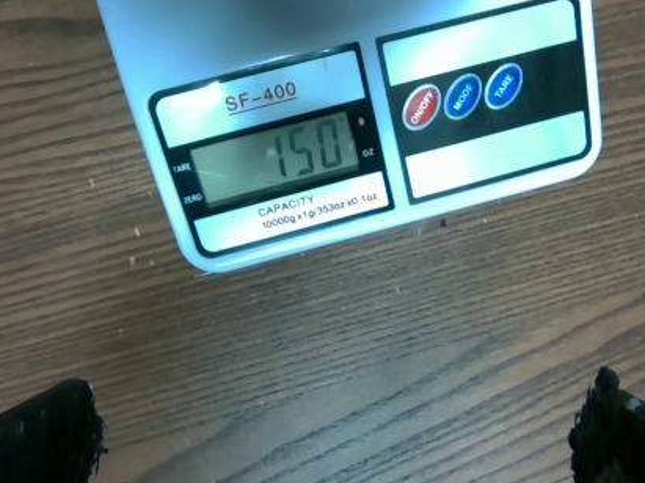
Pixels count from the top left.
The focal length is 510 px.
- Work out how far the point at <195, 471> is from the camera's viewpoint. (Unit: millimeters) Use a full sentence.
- The point at <195, 471> is at a depth of 205 millimeters.
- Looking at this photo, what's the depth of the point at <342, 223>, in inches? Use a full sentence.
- The point at <342, 223> lies at roughly 6.9 inches from the camera.
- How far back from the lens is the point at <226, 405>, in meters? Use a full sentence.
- Along the camera's viewing axis, the point at <226, 405> is 0.201 meters out.
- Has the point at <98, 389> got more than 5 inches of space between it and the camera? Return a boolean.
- True
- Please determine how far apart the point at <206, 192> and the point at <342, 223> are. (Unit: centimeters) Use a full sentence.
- The actual distance between the point at <206, 192> and the point at <342, 223> is close to 4.6 centimeters.
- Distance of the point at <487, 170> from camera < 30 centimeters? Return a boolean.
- True
